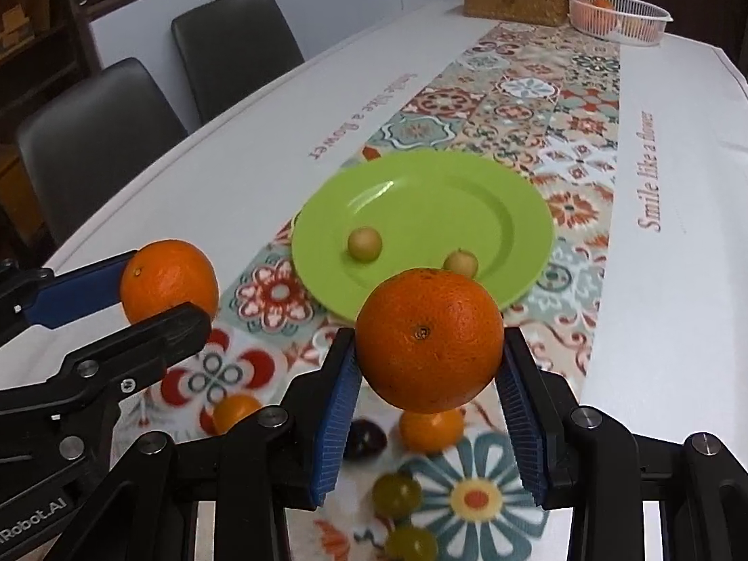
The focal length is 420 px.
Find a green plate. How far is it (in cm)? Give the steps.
Position in the image: (431, 203)
Opposite edges: (292, 241), (552, 222)
Apparent size = sqrt((552 - 292)^2 + (241 - 222)^2) = 261 px
Physical size ≈ 21.8 cm
Depth = focal length * physical size / apparent size = 420 * 21.8 / 261 = 35.1 cm
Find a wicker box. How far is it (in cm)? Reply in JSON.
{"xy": [536, 1], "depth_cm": 86.9}
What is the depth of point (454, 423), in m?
0.22
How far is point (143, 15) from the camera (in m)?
0.78
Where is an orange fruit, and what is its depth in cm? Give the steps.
Position in the image: (427, 328)
Opposite edges: (356, 341), (503, 341)
Apparent size = 503 - 356 = 147 px
Physical size ≈ 3.8 cm
Depth = focal length * physical size / apparent size = 420 * 3.8 / 147 = 10.9 cm
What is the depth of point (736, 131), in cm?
50.0
